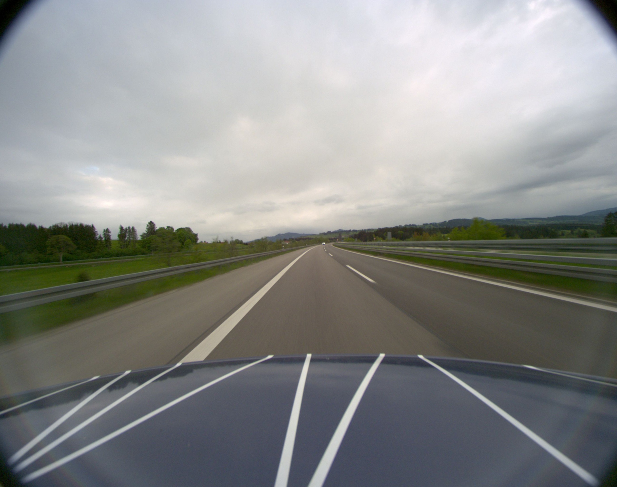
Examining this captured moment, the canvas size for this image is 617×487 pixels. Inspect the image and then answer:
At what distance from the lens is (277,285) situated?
28.6 ft

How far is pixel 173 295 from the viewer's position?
772cm

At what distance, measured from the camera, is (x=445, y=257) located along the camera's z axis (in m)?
11.2

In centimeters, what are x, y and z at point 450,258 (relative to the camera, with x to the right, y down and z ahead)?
(716, 64, 1102)

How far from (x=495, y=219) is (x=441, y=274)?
147 ft

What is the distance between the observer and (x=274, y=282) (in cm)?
942

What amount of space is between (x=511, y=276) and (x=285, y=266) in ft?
38.9

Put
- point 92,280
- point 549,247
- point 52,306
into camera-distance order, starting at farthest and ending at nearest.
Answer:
1. point 92,280
2. point 549,247
3. point 52,306

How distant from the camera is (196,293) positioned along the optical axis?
25.6ft

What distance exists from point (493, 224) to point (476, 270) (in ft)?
143

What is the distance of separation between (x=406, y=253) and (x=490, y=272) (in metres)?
7.86

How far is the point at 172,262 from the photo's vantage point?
2680 cm

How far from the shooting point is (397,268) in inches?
485

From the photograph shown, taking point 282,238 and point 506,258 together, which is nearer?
point 506,258

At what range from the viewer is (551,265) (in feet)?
23.4

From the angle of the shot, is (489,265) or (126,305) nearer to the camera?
(126,305)

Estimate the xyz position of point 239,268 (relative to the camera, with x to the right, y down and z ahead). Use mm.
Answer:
(-5012, 1576, 15378)

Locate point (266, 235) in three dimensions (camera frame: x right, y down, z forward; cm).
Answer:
(-1069, -254, 5417)

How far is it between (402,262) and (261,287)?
1076 centimetres

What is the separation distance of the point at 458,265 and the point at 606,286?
487 centimetres

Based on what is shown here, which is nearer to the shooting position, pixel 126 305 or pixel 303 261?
pixel 126 305

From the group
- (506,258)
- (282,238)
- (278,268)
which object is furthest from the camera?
(282,238)

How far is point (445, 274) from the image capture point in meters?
9.85
